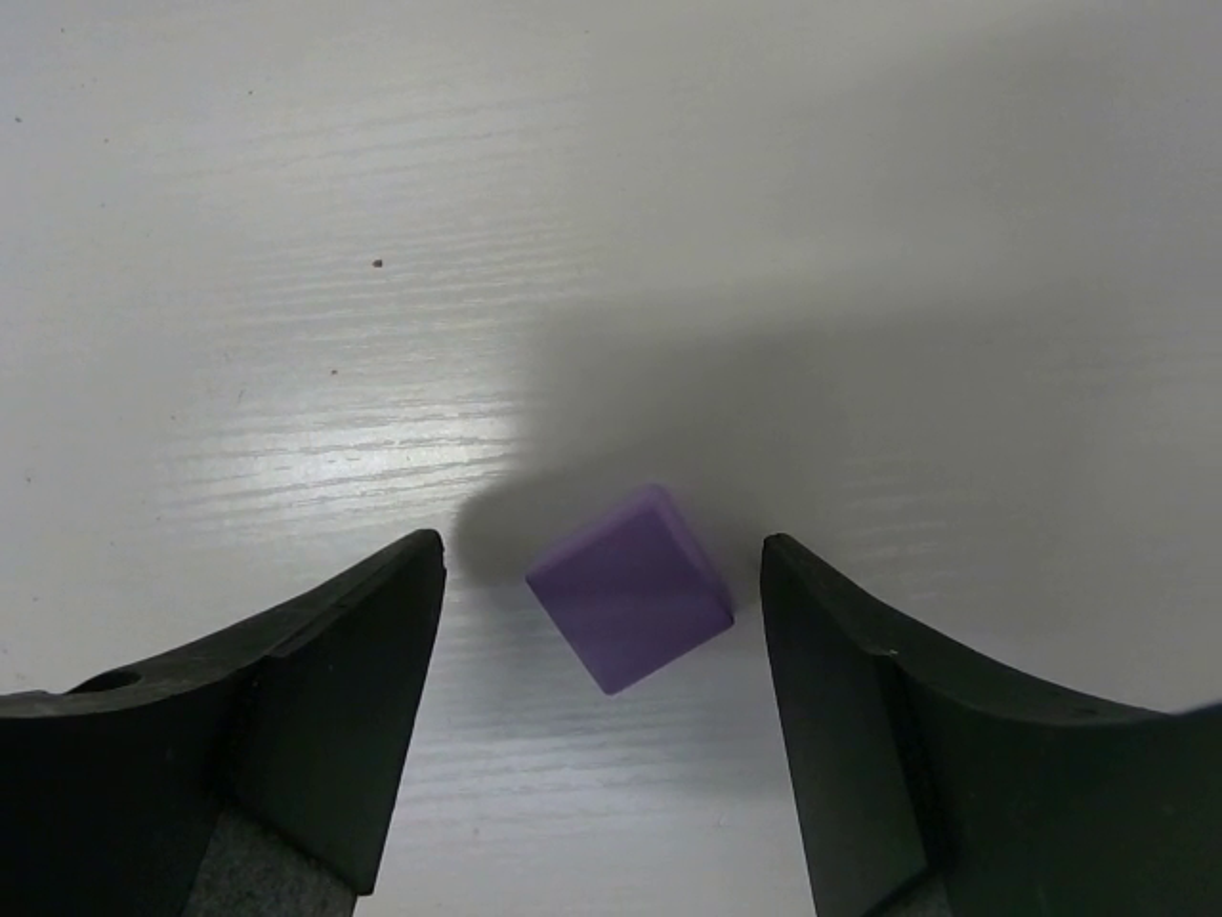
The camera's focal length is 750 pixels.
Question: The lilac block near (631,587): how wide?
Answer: 3.1 centimetres

